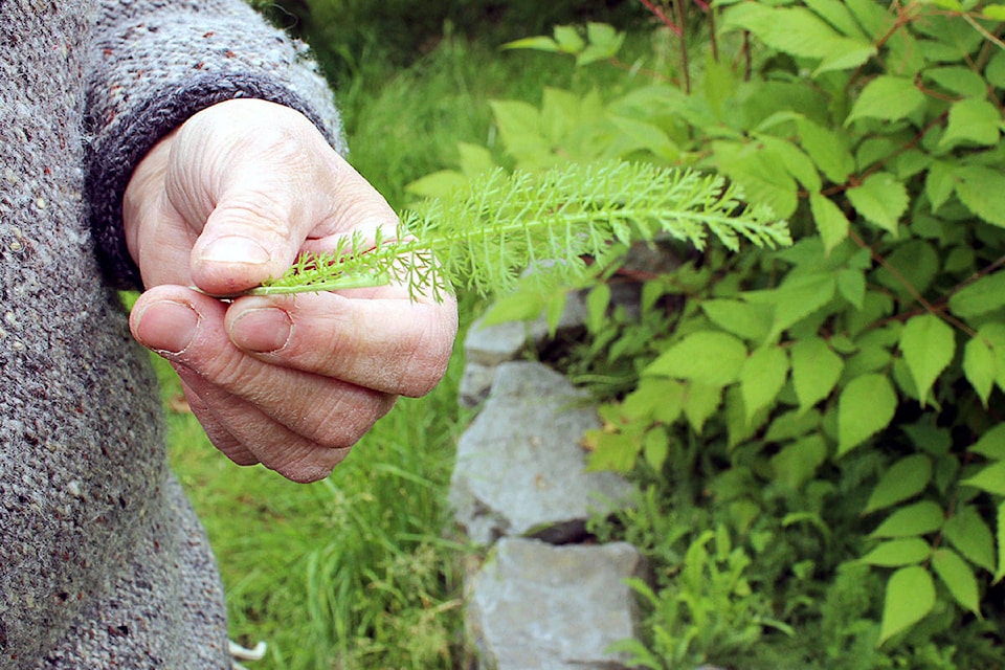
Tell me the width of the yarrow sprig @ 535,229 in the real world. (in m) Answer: 0.029
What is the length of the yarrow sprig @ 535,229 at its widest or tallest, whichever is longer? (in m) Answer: 0.143
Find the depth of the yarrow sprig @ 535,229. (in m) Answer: 0.346
